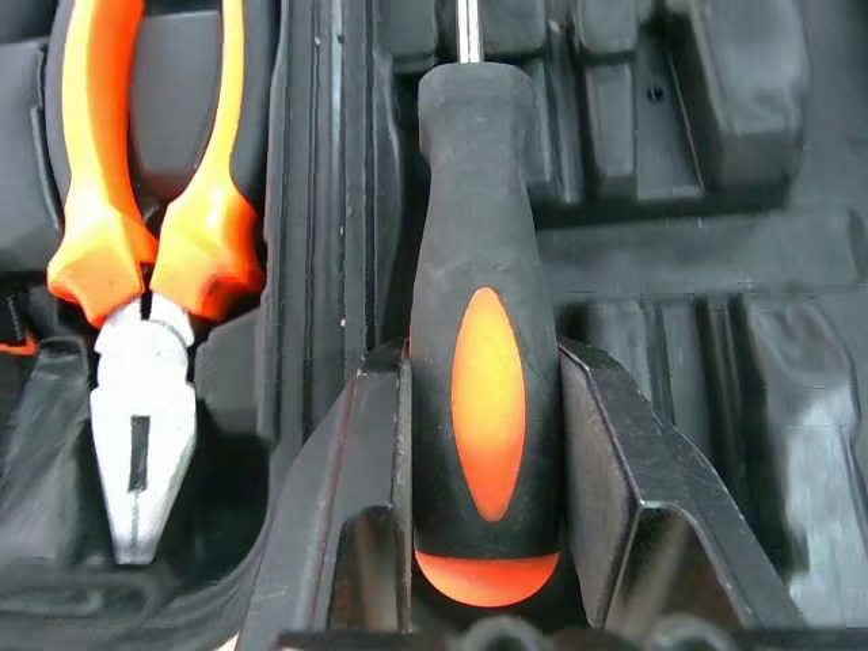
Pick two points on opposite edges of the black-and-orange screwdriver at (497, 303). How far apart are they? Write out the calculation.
True span ≈ 2.0 cm
Endpoints: (414, 305), (548, 302)
Span in pixels = √((548 - 414)² + (305 - 302)²) = 134 px
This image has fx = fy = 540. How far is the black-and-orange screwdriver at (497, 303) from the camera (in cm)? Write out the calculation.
Distance = focal length · true span / span in pixels = 540 · 2.0 / 134 = 8.1 cm
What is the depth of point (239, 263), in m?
0.108
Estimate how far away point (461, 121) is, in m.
0.088
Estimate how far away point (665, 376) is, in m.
0.105
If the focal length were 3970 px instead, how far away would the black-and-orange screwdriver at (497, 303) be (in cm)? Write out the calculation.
Distance = focal length · true span / span in pixels = 3970 · 2.0 / 134 = 59.3 cm
